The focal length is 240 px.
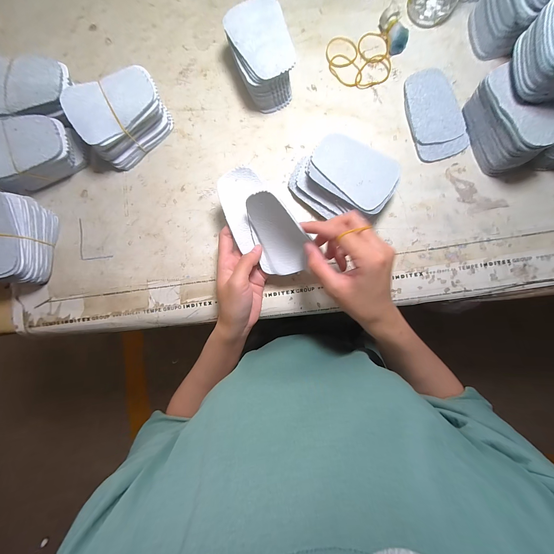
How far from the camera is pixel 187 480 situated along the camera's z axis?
0.565ft

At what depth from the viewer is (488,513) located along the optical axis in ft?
0.47

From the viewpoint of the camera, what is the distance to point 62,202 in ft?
1.10

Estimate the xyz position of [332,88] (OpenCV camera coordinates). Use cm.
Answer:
(7.7, -26.0, 32.8)

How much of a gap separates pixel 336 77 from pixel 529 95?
0.22 meters

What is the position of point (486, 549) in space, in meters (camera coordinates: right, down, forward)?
(0.115, 0.149, 0.130)

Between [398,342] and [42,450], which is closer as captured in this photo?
[398,342]

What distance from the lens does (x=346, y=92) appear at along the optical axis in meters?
0.33

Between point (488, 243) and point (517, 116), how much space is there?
14.0cm

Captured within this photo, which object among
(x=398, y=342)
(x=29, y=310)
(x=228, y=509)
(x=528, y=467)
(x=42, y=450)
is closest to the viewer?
(x=228, y=509)

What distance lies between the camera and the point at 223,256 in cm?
28.1

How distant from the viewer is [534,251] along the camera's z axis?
304 millimetres

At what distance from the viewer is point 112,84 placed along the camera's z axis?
0.28m

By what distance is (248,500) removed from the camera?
15.3 centimetres

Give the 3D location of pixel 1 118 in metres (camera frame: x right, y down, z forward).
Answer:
(-0.326, -0.188, 0.282)

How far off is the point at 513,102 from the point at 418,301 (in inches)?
9.32

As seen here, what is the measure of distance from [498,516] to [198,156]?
43.8 cm

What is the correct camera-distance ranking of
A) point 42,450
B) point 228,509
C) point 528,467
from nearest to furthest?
point 228,509 < point 528,467 < point 42,450

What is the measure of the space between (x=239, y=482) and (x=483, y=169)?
1.431 feet

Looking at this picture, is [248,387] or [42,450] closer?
[248,387]

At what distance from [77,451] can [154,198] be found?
2.19m

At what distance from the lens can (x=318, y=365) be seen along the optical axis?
10.05 inches

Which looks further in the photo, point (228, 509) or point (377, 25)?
point (377, 25)
